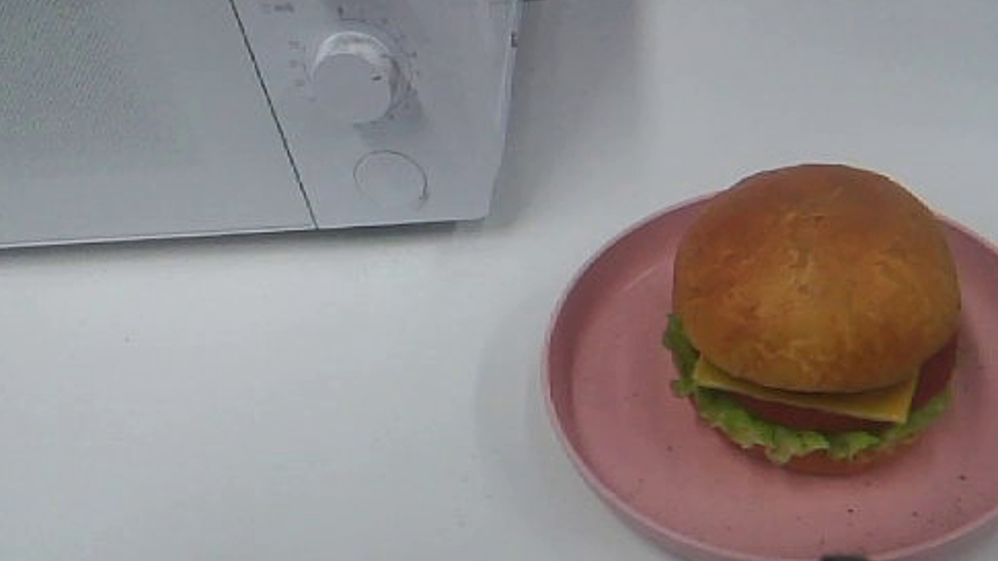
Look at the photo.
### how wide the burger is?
Around 104 mm across.

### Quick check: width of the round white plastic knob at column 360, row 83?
It measures about 40 mm.

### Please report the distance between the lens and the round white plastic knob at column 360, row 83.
The camera is 446 mm from the round white plastic knob at column 360, row 83.

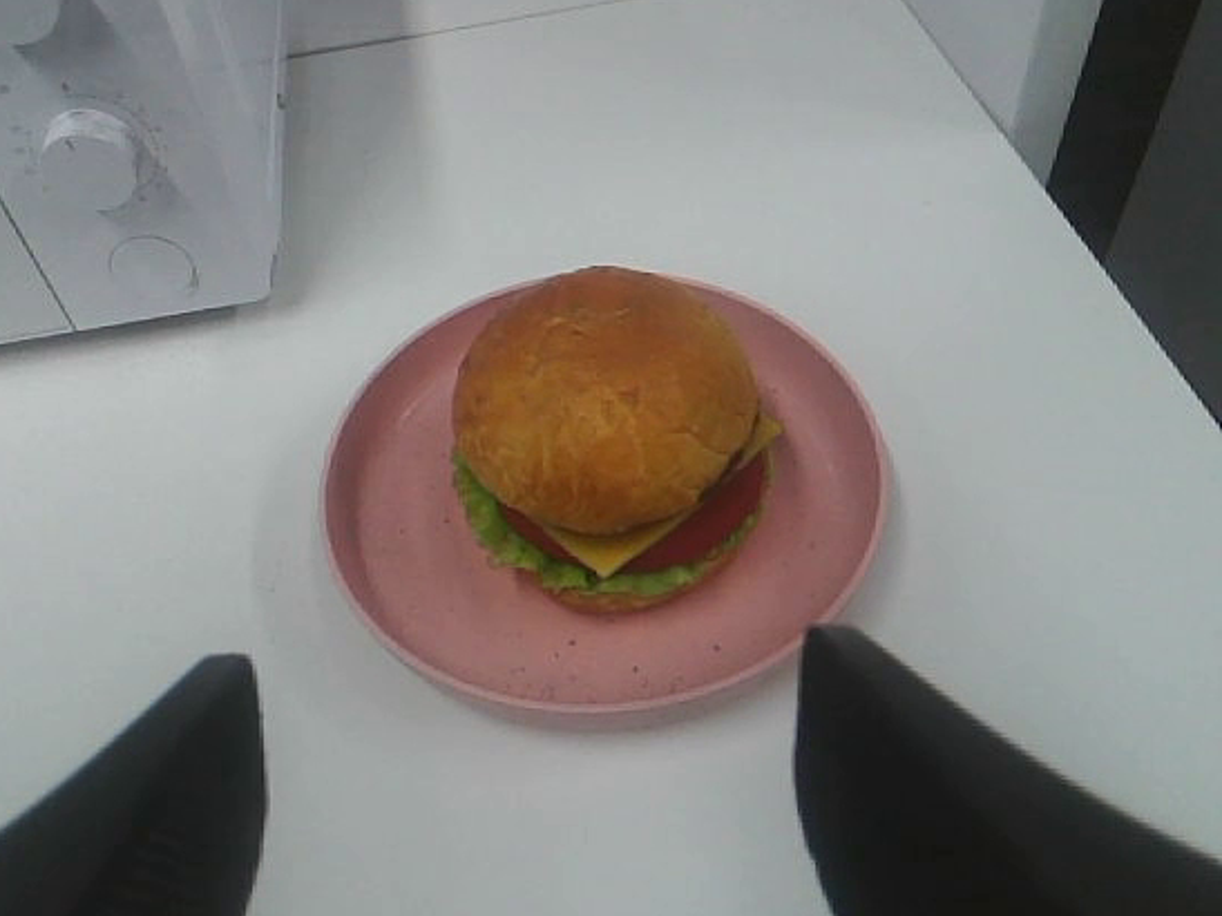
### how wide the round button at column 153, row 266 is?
Around 35 mm across.

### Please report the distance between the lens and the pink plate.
The camera is 401 mm from the pink plate.

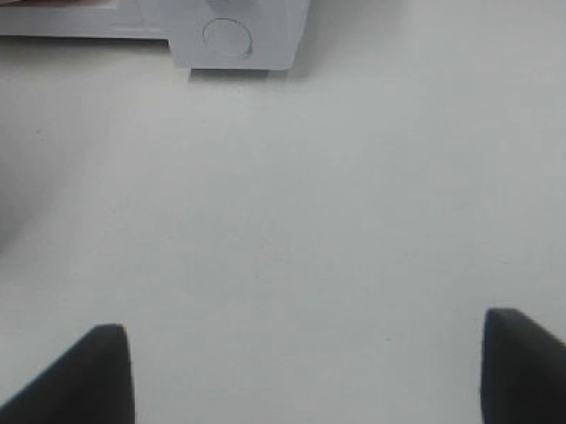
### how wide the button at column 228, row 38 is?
Around 34 mm across.

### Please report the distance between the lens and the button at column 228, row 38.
The camera is 501 mm from the button at column 228, row 38.

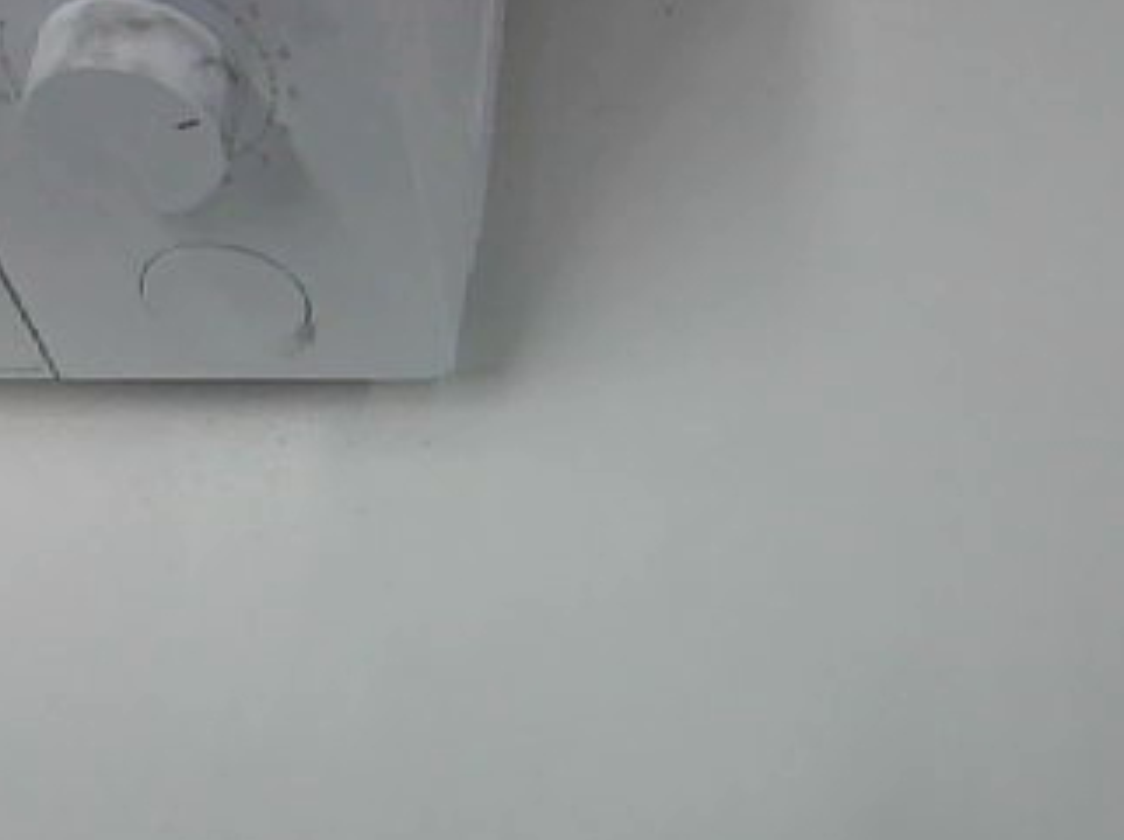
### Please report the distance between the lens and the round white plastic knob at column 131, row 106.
The camera is 297 mm from the round white plastic knob at column 131, row 106.

